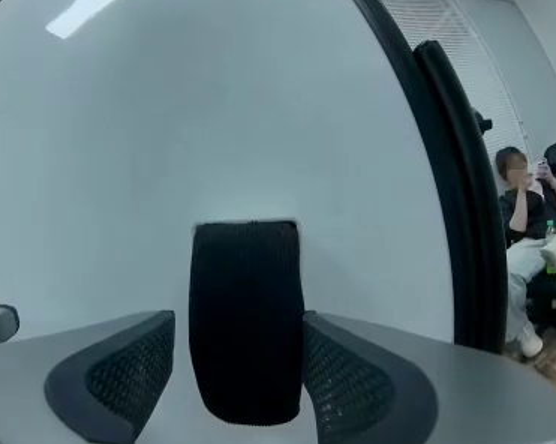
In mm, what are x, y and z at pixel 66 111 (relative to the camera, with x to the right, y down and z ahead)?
(-181, -94, 130)

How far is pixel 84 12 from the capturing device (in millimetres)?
123

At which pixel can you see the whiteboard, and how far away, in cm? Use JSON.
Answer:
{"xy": [177, 89], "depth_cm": 12.8}

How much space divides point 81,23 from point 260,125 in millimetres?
232

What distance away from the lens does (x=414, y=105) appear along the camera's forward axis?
0.403ft

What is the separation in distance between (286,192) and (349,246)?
4.8 cm

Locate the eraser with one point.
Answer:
[243,297]

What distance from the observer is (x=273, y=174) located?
0.130 metres

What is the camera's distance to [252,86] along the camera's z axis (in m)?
0.127

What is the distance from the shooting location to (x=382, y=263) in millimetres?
131

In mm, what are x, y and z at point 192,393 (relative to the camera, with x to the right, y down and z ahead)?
(-57, 128, 139)

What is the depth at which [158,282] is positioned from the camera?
13.6 cm

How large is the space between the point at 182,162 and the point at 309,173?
79 millimetres

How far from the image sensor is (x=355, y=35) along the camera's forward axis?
0.123 meters

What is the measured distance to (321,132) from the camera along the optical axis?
0.128 m
